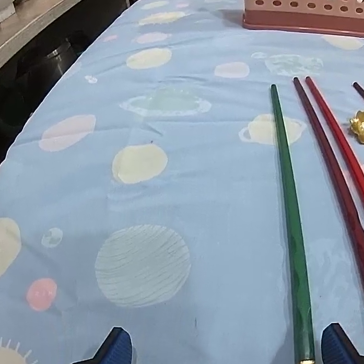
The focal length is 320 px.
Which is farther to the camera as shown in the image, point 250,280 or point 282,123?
point 282,123

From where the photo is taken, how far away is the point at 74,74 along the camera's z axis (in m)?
0.324

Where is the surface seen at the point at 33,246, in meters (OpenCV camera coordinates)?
(-0.090, 0.034, 0.175)

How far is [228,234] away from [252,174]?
43mm

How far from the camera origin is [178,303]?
137mm

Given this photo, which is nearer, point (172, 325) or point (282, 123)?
point (172, 325)

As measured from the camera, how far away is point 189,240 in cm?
15.9

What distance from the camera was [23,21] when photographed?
331 millimetres

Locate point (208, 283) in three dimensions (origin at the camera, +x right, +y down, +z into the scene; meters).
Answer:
(0.012, 0.046, 0.142)

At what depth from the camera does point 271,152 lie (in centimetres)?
19.2

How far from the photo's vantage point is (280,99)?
0.232m

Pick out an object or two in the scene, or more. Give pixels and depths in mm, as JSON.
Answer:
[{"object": "blue tablecloth", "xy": [171, 154], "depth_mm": 205}]

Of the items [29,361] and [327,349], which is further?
[29,361]

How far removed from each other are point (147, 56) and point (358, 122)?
8.55 inches

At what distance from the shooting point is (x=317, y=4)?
30.1 centimetres

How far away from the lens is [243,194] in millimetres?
173

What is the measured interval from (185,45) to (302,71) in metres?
0.129

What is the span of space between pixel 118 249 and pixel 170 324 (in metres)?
0.050
